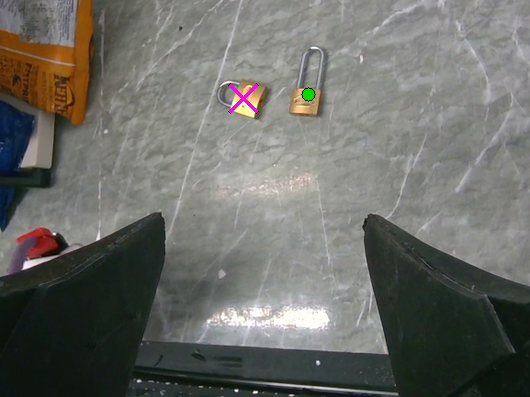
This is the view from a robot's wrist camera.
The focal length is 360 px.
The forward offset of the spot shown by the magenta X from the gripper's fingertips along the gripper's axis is 0.230 m.
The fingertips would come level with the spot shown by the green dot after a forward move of 0.216 m.
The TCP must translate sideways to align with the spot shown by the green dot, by 0.035 m to the right.
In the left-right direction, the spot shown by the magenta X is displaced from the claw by 0.032 m to the left.
